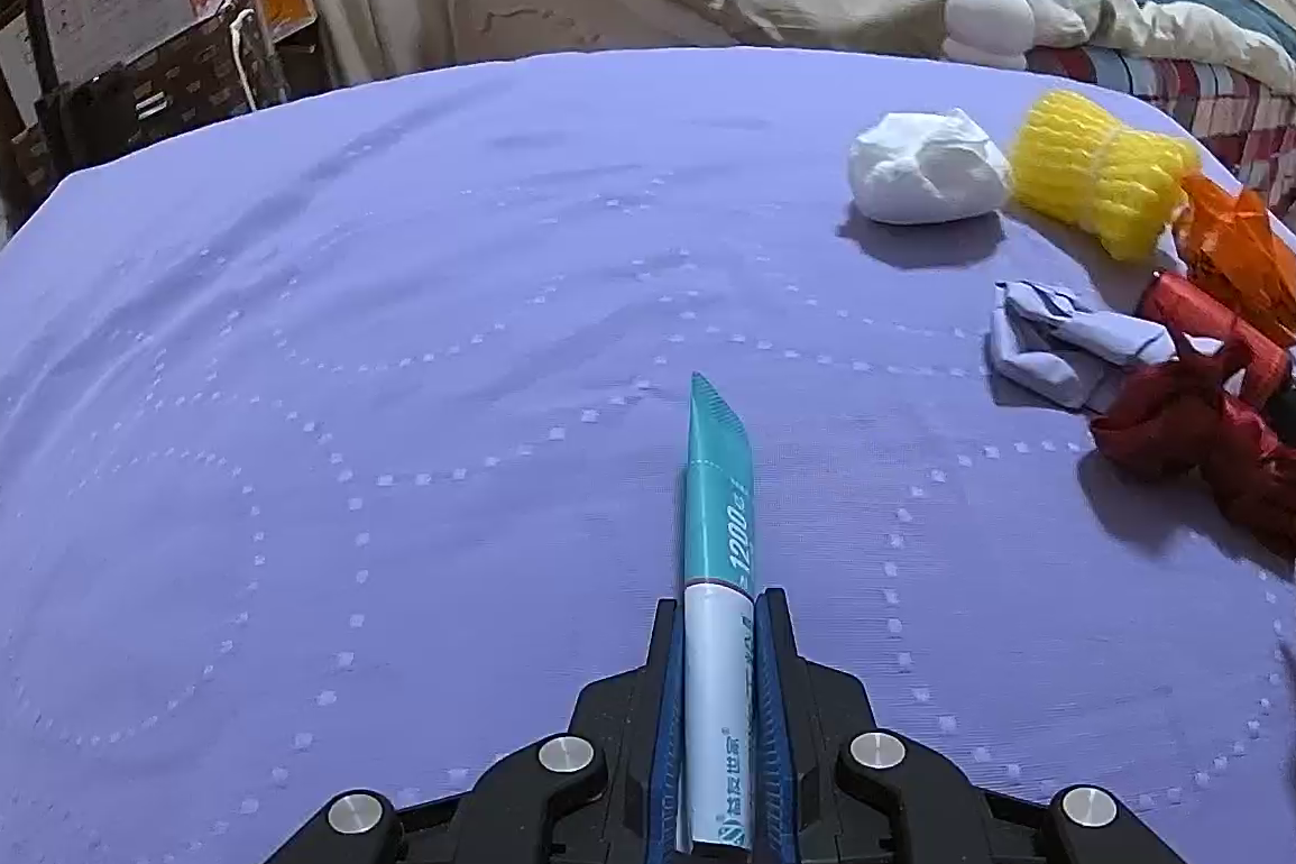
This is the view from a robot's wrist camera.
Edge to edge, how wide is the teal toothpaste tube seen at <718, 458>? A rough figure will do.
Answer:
0.01 meters.
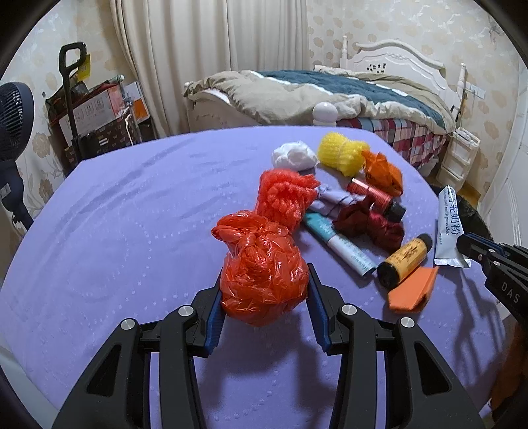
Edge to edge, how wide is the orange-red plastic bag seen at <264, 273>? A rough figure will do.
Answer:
0.04 meters.
